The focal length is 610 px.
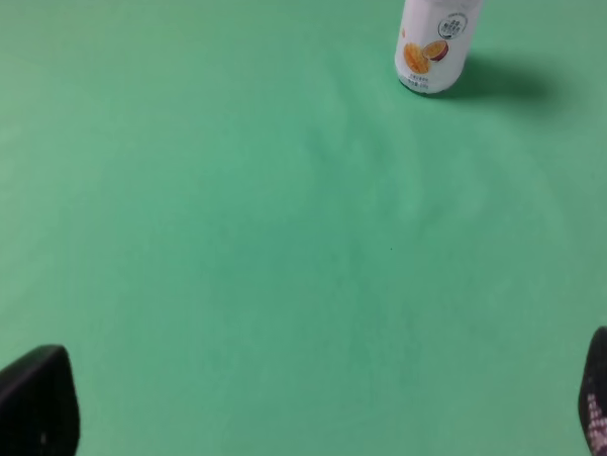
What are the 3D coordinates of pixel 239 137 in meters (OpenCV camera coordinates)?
(-0.045, -0.065, 0.437)

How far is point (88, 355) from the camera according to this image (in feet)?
1.16

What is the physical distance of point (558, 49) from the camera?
0.49 m

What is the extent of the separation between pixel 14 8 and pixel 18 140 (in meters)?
0.14

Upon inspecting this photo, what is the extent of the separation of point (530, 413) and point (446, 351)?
0.177ft

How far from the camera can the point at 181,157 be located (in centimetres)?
42.6

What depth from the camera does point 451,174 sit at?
1.389ft

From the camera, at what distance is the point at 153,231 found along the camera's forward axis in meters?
0.40

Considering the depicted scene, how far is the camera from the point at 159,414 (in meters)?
0.34

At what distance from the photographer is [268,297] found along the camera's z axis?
37.3 centimetres

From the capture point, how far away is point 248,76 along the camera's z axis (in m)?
0.47

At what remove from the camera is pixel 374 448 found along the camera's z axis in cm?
33.1

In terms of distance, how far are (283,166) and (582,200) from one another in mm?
201

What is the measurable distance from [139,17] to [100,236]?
0.664 feet

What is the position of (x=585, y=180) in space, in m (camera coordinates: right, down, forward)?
(0.191, -0.032, 0.422)

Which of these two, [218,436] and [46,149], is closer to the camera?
[218,436]

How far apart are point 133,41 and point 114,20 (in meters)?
0.03

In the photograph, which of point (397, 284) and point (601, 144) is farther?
point (601, 144)

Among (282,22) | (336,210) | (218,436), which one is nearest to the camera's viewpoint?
(218,436)

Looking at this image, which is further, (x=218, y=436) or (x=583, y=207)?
(x=583, y=207)

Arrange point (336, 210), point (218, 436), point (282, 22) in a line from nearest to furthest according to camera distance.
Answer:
point (218, 436)
point (336, 210)
point (282, 22)

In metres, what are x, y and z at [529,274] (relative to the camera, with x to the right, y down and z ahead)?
(0.140, 0.029, 0.385)

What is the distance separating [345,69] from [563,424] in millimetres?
285
